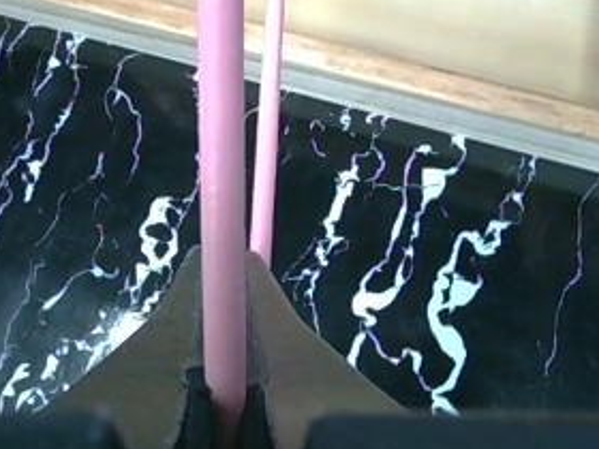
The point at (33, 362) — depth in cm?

Approximately 48.3 centimeters.

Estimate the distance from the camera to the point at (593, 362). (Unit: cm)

It's about 44.4 centimeters away.

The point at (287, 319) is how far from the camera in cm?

It's roughly 10.9 centimeters from the lens.

